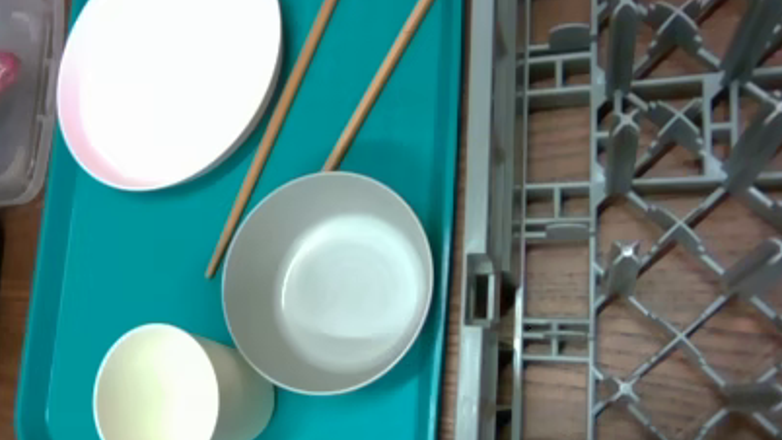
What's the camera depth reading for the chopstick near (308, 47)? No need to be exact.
Depth: 40 cm.

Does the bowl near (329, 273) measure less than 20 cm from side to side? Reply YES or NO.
YES.

